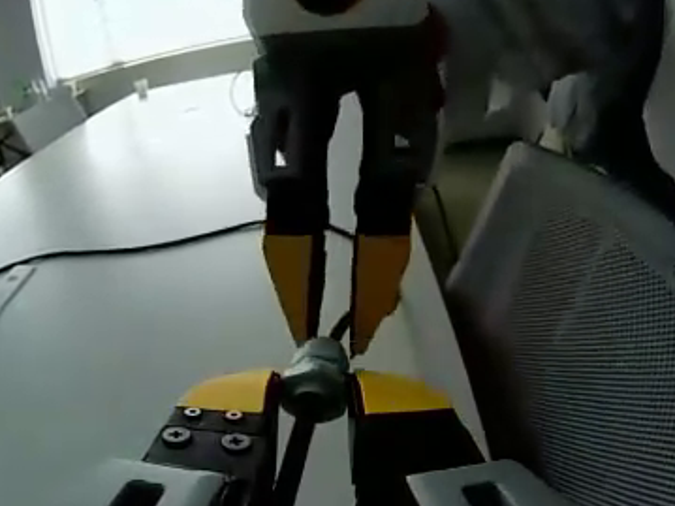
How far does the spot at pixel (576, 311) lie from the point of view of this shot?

0.240 m

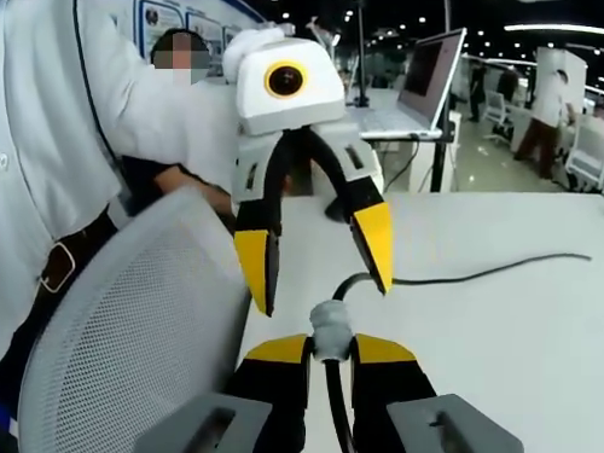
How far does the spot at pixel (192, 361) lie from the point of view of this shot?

0.240 m

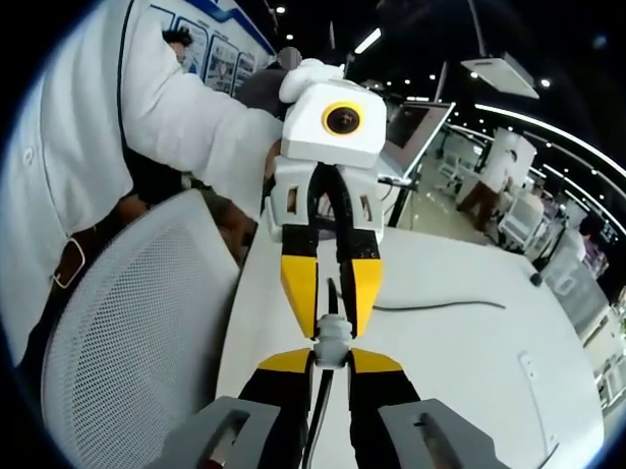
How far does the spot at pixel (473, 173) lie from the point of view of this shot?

3.001 m

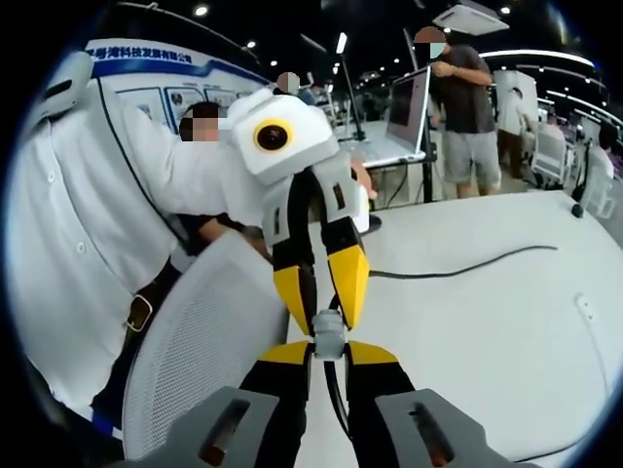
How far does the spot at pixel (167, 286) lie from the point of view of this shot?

0.225 m

